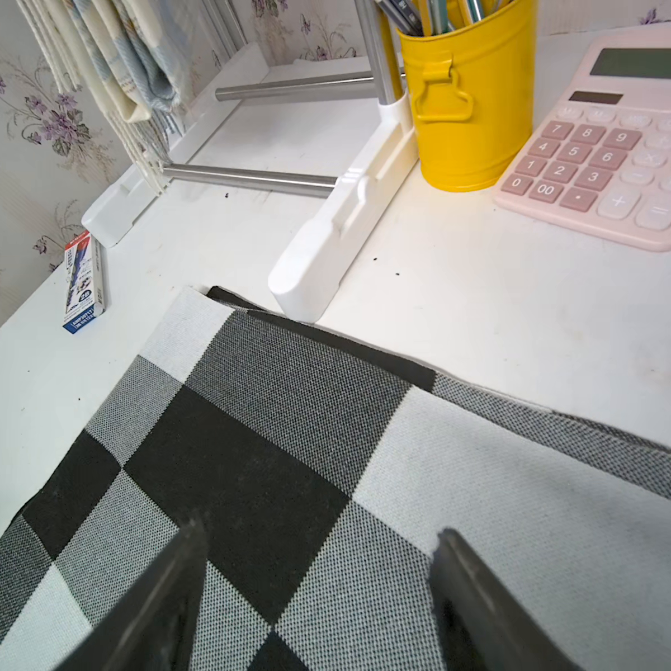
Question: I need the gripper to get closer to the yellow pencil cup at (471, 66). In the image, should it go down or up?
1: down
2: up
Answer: 2

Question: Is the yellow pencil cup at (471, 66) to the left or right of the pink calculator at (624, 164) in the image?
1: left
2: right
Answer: 1

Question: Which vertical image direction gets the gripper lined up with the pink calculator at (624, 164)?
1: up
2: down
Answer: 1

